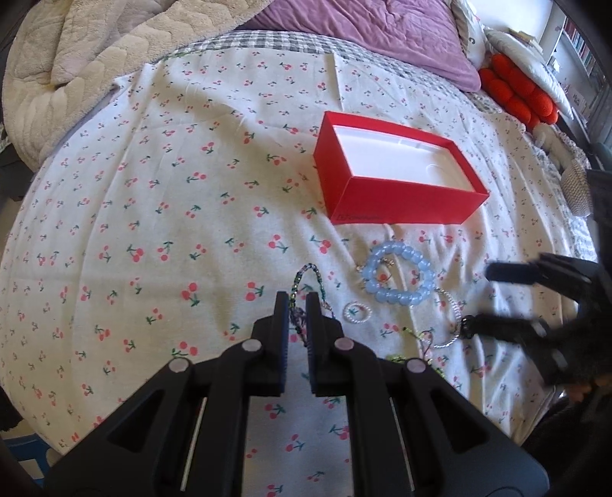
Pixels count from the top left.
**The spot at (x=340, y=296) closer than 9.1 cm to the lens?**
No.

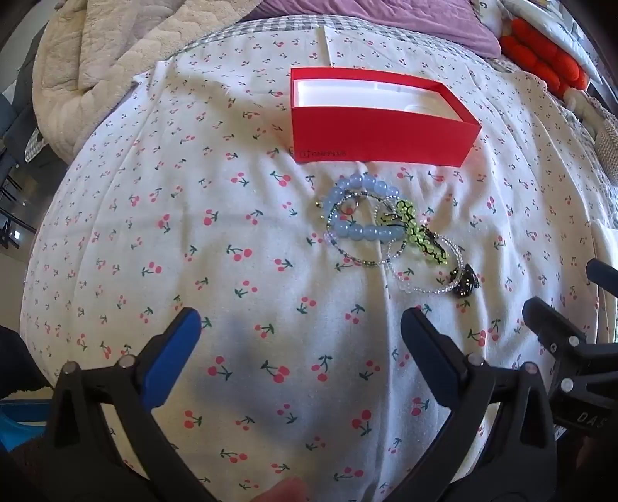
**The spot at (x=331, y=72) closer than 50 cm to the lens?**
Yes.

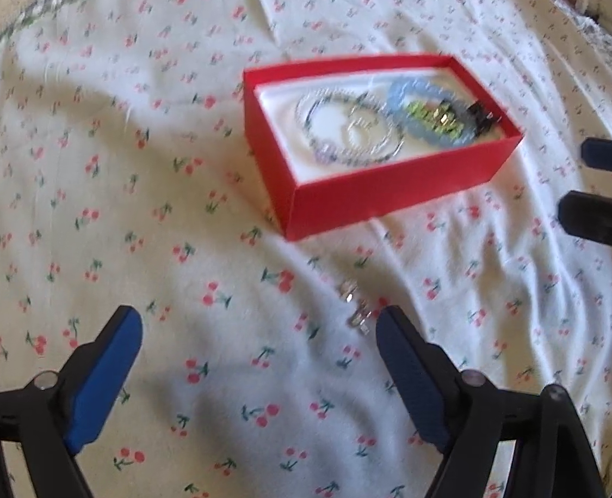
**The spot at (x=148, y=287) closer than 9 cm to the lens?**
No.

